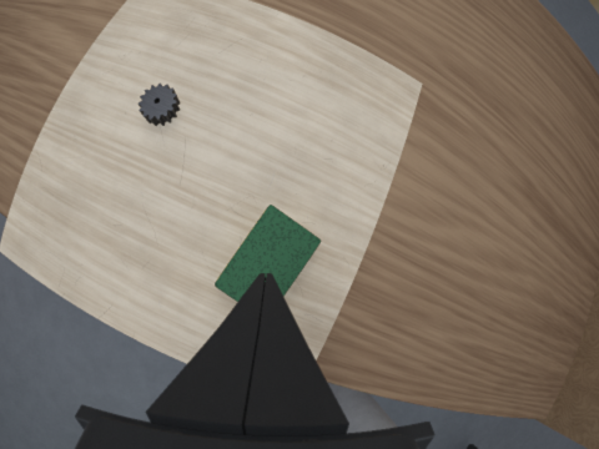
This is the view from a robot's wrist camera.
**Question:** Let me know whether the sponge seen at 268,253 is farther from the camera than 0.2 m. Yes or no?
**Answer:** Yes

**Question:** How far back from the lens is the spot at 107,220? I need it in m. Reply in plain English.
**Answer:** Estimated at 0.251 m.

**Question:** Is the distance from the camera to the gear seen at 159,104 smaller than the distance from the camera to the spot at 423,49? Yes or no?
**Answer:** Yes

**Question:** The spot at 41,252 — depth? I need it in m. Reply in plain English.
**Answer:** The camera is 0.233 m from the spot at 41,252.

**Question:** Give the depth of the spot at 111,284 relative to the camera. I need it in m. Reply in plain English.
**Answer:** 0.250 m.

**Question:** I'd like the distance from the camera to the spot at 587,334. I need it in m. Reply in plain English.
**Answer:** That's 0.384 m.

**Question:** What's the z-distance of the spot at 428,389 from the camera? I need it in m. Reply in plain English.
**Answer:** Its depth is about 0.313 m.

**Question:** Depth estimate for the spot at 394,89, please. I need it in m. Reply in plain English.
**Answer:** Roughly 0.314 m.

